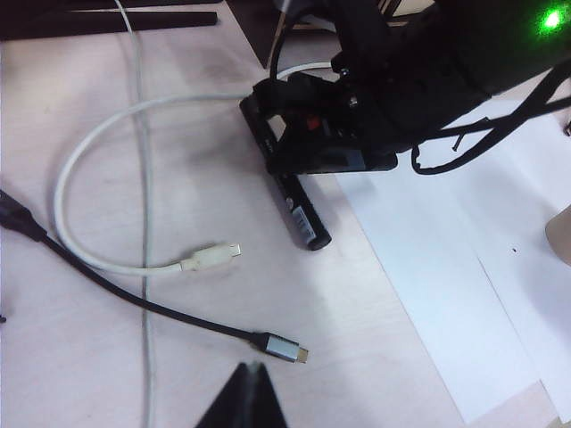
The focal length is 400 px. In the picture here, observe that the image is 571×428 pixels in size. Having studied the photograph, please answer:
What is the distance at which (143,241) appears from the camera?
26.1 cm

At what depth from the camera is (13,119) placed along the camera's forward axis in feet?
0.910

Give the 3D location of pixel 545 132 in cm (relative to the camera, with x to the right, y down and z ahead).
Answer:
(28.0, -9.2, 45.1)

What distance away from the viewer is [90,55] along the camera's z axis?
324 millimetres

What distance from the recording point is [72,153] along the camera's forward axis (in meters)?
0.274

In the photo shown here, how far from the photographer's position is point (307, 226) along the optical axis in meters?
0.284

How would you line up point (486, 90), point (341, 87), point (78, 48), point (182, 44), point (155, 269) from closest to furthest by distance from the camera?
1. point (486, 90)
2. point (341, 87)
3. point (155, 269)
4. point (78, 48)
5. point (182, 44)

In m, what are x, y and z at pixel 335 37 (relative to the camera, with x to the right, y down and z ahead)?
(0.045, -0.187, 0.428)

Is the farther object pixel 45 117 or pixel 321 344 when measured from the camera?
pixel 45 117

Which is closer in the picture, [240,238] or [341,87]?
[341,87]

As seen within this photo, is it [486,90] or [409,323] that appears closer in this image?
[486,90]

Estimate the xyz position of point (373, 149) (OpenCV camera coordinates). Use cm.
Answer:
(4.8, -4.0, 24.4)

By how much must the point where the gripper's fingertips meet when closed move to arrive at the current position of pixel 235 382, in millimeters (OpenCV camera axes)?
(-3, -2, -8)

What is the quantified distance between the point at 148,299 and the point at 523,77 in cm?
22.7

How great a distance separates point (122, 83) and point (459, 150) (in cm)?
30.8

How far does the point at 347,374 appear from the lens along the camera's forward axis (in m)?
0.255

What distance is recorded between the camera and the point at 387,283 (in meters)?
0.297

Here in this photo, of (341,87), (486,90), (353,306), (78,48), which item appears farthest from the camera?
(78,48)

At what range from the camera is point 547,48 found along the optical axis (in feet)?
0.539

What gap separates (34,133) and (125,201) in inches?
3.14

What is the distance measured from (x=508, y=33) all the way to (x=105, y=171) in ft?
0.811

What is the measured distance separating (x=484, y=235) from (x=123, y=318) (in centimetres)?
28.7

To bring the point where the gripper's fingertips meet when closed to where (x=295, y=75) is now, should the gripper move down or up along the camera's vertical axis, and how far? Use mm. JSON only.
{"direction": "up", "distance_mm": 112}

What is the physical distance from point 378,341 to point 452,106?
0.516ft

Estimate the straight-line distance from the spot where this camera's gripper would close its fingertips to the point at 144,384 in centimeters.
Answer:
15.5

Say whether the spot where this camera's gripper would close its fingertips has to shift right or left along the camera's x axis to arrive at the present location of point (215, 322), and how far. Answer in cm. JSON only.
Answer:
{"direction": "left", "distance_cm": 3.8}

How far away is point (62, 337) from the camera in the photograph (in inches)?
8.71
